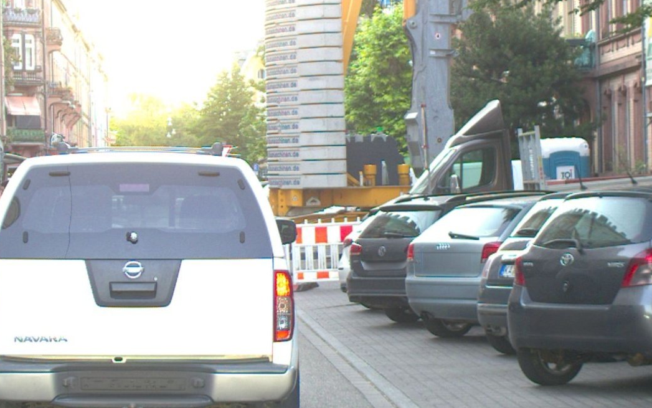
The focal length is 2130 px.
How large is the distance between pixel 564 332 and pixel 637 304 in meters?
0.65

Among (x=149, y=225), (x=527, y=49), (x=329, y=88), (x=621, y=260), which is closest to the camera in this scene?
(x=149, y=225)

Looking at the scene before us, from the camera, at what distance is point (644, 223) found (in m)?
15.4

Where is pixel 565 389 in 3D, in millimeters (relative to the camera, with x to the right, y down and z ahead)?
(1781, 1373, 15982)

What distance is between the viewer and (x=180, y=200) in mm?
11406

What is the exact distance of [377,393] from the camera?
53.8 feet

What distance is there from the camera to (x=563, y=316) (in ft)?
51.3

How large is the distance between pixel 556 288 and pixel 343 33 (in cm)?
2591

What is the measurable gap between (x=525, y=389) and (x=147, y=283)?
576 centimetres

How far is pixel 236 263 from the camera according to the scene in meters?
11.1

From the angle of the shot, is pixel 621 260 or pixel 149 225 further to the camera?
pixel 621 260

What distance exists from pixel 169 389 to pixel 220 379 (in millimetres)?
278

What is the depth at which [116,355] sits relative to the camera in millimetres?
11077

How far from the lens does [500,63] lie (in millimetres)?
58042

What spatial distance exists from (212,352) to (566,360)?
5717 mm

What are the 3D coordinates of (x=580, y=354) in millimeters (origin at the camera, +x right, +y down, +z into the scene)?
(1927, 1131, 16290)

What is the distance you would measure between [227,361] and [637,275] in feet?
16.1

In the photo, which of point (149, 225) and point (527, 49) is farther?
point (527, 49)

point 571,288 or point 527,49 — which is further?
point 527,49

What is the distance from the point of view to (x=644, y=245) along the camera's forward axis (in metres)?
15.2

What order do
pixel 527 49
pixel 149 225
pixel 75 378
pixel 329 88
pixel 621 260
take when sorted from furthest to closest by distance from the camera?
1. pixel 527 49
2. pixel 329 88
3. pixel 621 260
4. pixel 149 225
5. pixel 75 378

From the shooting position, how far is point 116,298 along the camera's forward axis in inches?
434

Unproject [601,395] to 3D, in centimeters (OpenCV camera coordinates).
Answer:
(198, 137, 1546)
